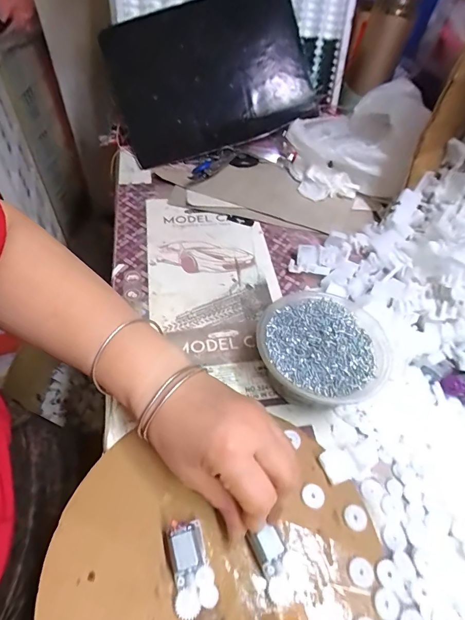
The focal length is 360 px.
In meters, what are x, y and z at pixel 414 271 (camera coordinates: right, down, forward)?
(0.203, -0.043, 0.401)

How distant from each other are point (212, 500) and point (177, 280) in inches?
9.17

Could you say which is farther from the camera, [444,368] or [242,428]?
[444,368]

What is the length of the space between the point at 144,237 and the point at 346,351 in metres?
0.275

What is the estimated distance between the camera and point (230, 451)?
0.695 feet

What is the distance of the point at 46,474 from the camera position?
0.365 metres

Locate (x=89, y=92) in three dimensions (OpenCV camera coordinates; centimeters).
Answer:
(-41.1, -62.4, 103.3)

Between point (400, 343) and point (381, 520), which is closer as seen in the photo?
point (381, 520)

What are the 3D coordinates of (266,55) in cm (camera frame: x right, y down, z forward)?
(5.1, -38.0, 53.8)

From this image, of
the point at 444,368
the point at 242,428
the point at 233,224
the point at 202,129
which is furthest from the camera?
the point at 202,129

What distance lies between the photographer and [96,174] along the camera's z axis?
3.881 feet

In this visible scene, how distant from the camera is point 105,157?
1135 mm

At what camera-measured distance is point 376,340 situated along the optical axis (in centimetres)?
31.8

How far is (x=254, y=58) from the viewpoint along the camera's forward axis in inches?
21.54

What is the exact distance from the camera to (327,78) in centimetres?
60.4

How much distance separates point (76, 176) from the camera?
1202 mm

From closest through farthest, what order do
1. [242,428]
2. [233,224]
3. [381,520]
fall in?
1. [242,428]
2. [381,520]
3. [233,224]

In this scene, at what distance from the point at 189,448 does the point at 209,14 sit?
0.621m

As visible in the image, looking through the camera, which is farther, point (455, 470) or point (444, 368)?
point (444, 368)

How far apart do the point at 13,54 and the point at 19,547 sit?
1233mm

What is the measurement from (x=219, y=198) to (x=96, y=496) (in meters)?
0.379

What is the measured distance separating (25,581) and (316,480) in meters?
0.262

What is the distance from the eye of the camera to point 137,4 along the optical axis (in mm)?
534
